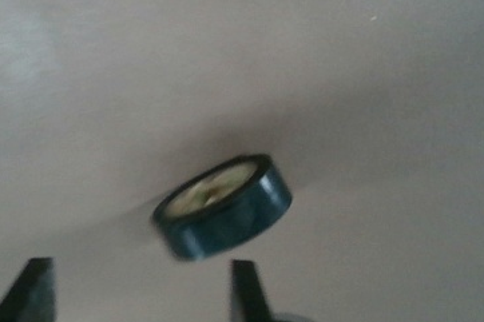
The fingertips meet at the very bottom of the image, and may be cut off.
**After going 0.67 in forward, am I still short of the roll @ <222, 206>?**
yes

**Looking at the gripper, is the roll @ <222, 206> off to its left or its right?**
Right!

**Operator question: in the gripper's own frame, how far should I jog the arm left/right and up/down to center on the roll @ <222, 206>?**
Right: 1.1 in and up: 1.0 in

